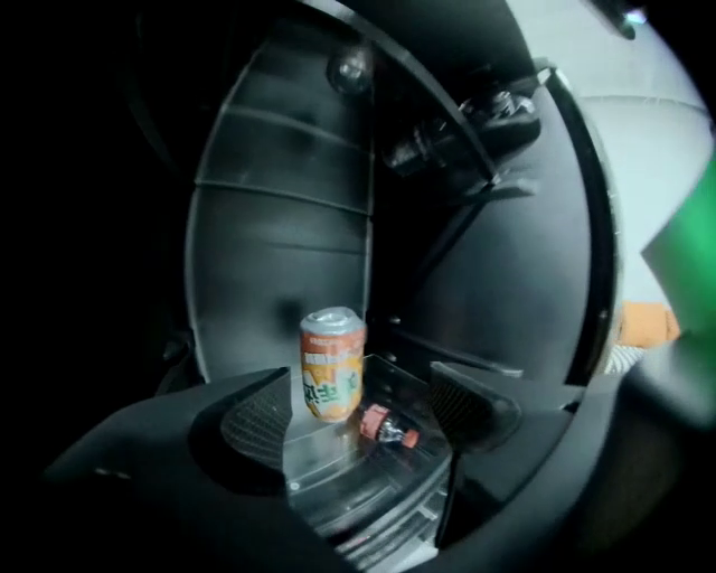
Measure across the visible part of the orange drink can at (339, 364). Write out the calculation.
Physical span ~ 5.5 cm
Edge pixels: (301, 364), (363, 364)
Apparent span = 363 - 301 = 62 px
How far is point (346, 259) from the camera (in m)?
0.26
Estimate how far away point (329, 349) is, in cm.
13.0
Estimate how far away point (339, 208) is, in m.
0.23
